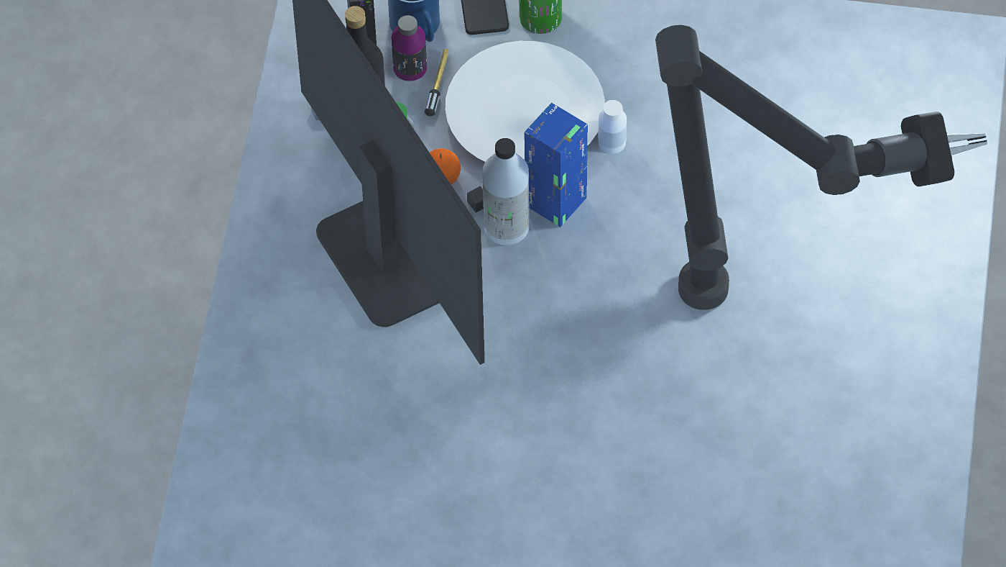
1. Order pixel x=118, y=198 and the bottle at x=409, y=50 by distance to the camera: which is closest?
bottle at x=409, y=50
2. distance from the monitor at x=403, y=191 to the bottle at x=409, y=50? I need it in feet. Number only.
1.4
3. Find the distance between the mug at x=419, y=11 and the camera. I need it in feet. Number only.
19.0
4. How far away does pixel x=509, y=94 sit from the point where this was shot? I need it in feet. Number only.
19.0
